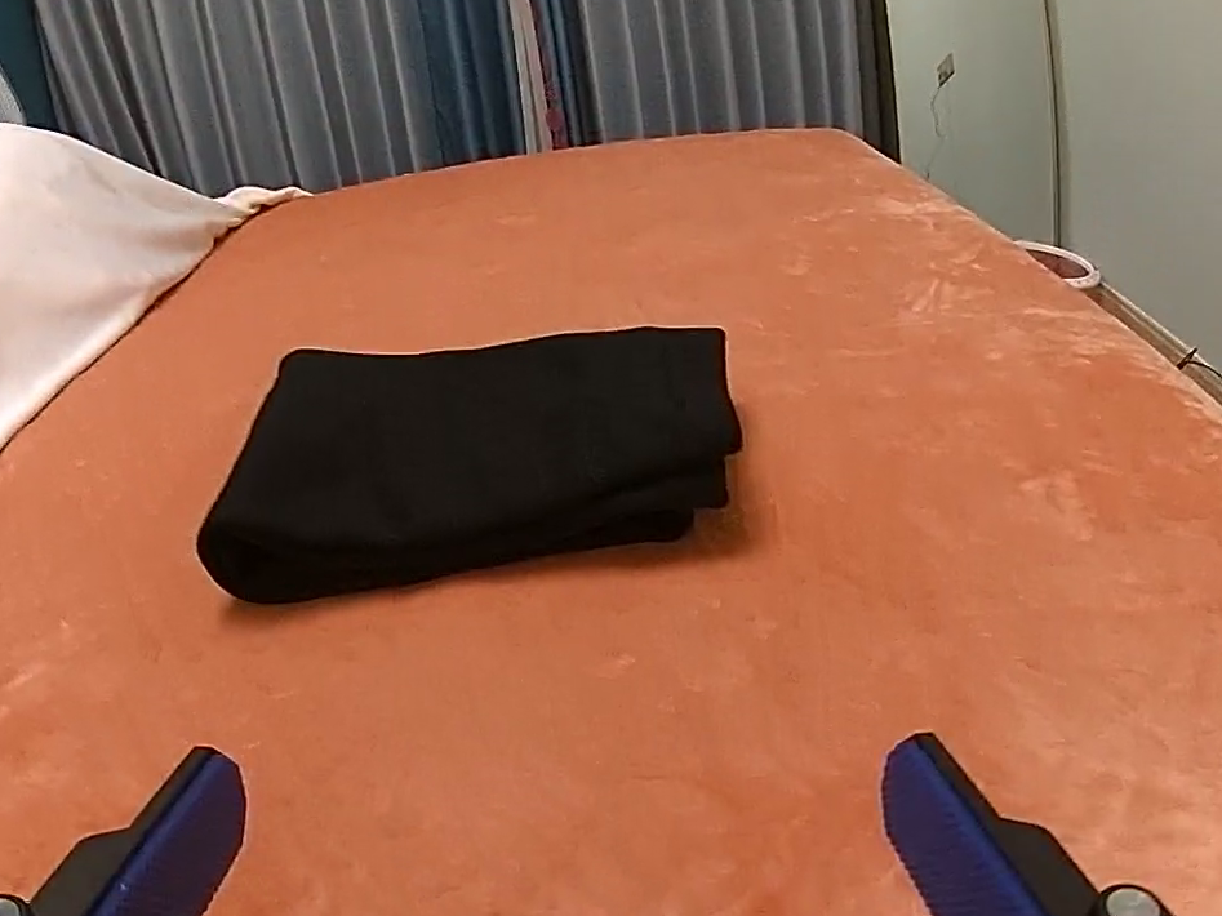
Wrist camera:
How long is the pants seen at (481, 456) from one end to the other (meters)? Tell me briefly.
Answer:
Lengthwise, the pants seen at (481, 456) comes in at around 0.307m.
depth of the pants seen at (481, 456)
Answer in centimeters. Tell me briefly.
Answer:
From the viewpoint of this photo, the pants seen at (481, 456) is 47.2cm away.
